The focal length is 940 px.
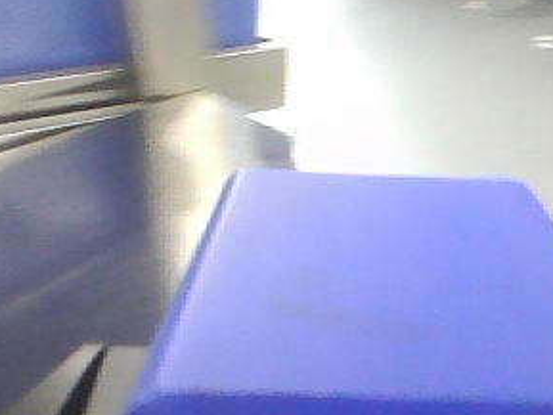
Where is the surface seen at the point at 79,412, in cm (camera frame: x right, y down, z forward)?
(-2.2, 2.3, 10.7)

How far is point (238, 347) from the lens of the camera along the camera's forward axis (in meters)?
0.081

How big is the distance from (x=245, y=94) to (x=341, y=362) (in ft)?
3.026

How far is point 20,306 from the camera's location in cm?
55.7

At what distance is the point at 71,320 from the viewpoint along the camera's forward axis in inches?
21.00

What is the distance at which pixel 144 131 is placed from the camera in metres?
0.805

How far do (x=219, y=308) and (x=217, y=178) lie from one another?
60.6 cm

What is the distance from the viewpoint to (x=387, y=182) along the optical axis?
154 mm

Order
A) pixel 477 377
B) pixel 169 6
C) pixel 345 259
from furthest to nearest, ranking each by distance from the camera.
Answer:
pixel 169 6
pixel 345 259
pixel 477 377

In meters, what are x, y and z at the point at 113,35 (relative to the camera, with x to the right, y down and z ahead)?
(-0.147, -0.157, 0.884)

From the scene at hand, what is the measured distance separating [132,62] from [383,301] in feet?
2.650

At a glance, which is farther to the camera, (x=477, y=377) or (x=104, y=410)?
(x=104, y=410)

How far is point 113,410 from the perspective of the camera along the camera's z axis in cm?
10.8

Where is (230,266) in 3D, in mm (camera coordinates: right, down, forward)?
(-5, 6, 95)

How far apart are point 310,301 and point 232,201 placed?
3.5 centimetres

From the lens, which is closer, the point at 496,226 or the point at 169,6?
the point at 496,226

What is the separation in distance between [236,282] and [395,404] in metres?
0.024

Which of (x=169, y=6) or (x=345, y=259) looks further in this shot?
(x=169, y=6)

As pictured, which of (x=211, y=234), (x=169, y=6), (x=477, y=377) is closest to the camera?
(x=477, y=377)

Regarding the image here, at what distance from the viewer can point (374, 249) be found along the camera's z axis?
0.328ft

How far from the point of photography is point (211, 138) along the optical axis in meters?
0.780

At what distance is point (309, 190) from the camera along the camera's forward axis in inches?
4.63

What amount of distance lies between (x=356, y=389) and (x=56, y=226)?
1.990 feet
